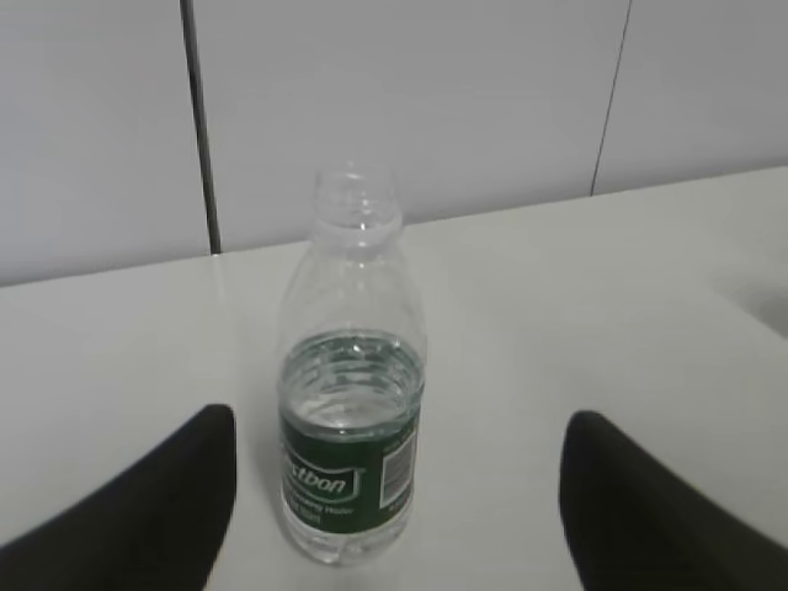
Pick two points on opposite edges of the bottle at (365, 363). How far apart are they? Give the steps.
Real size ≈ 5.4 cm
Edge pixels: (280, 362), (424, 365)
Size in the image = sqrt((424 - 280)^2 + (365 - 362)^2) = 144 px
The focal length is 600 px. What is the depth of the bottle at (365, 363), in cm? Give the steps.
Distance = focal length * real size / size in the image = 600 * 5.4 / 144 = 22.5 cm
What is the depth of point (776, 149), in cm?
76.6
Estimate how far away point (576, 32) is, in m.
0.55
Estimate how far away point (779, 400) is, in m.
0.36
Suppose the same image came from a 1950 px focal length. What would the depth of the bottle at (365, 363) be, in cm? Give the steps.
Distance = focal length * real size / size in the image = 1950 * 5.4 / 144 = 73.1 cm
